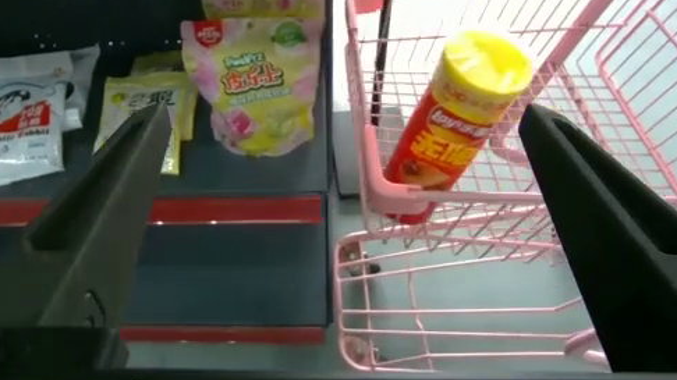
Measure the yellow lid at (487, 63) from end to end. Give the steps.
Real span ~ 6.2 cm
Opposite edges: (445, 49), (530, 77)
Span in pixels = sqrt((530 - 445)**2 + (77 - 49)**2) = 89 px
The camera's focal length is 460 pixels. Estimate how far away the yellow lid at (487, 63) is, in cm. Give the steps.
Depth = focal length * real span / span in pixels = 460 * 6.2 / 89 = 32.0 cm
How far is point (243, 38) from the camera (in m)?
0.56
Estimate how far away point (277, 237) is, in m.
0.99
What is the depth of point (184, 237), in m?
0.99
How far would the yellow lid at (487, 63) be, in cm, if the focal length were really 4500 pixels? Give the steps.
Depth = focal length * real span / span in pixels = 4500 * 6.2 / 89 = 313.5 cm
